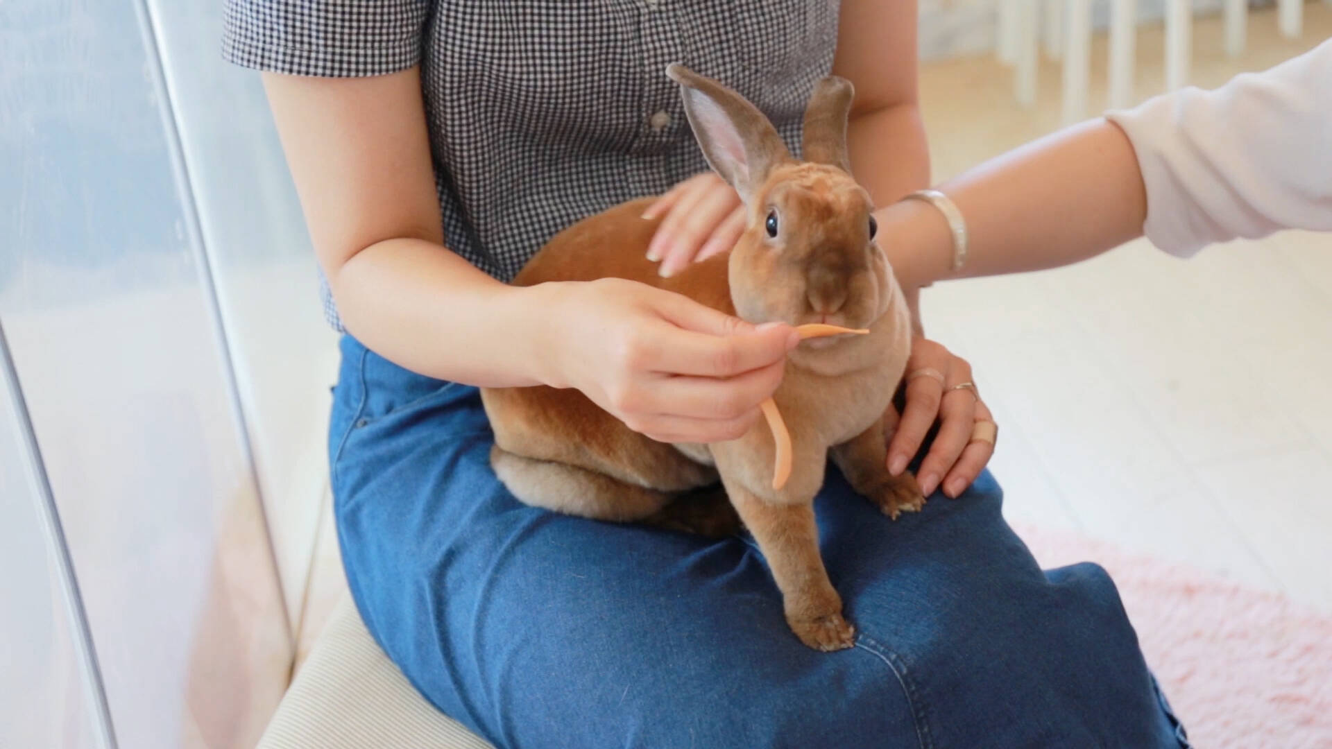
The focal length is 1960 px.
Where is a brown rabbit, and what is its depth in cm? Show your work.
Pixel: (749, 286)
Endpoints: (697, 521), (821, 82)
Size in the image = sqrt((821 - 697)^2 + (521 - 82)^2) = 456 px
True size: about 26.6 cm
Depth = focal length * true size / size in the image = 1960 * 26.6 / 456 = 114.3 cm
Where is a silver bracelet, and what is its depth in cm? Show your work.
Pixel: (952, 222)
Endpoints: (930, 189), (966, 263)
Size in the image = sqrt((966 - 930)^2 + (263 - 189)^2) = 82 px
True size: about 5.6 cm
Depth = focal length * true size / size in the image = 1960 * 5.6 / 82 = 133.9 cm
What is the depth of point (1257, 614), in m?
1.627
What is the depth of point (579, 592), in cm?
115.4
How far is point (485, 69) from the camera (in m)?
1.226
